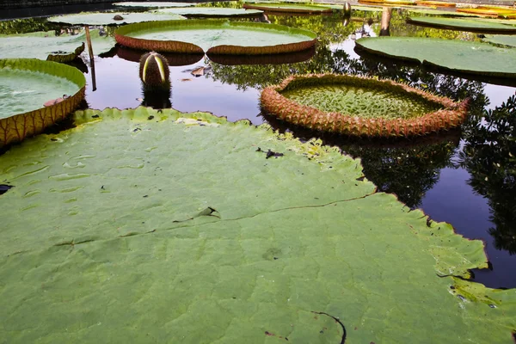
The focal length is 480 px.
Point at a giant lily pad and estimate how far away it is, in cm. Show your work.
Pixel: (359, 106)
Edges: (261, 97), (464, 116)
Size in the image = √((464 − 261)² + (116 − 97)²) = 204 px
Physical size ≈ 72.0 cm
Distance = focal length × physical size / size in the image = 480 × 72.0 / 204 = 169.4 cm
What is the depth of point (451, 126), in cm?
161.7
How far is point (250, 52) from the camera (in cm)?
245.3
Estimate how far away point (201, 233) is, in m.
0.973
